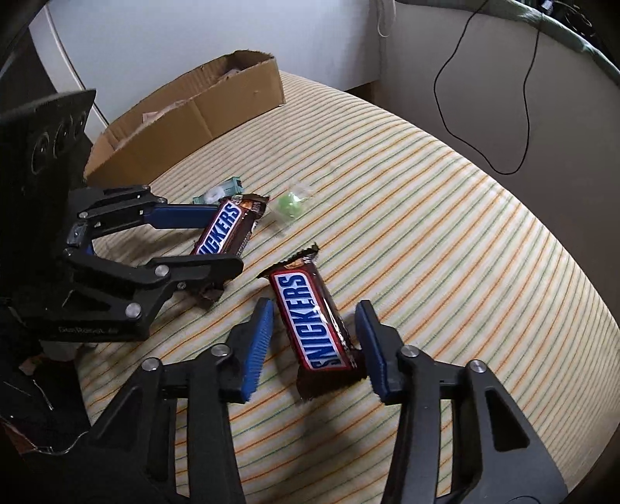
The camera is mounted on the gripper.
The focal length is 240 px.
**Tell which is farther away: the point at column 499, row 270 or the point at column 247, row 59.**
the point at column 247, row 59

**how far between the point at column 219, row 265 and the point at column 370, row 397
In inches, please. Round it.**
4in

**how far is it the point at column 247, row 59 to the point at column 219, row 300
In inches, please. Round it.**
13in

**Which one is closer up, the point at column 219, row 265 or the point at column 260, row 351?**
the point at column 260, row 351

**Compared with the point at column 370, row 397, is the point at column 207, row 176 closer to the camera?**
no

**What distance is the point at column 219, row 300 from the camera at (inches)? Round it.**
6in

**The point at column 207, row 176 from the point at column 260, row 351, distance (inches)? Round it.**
7in

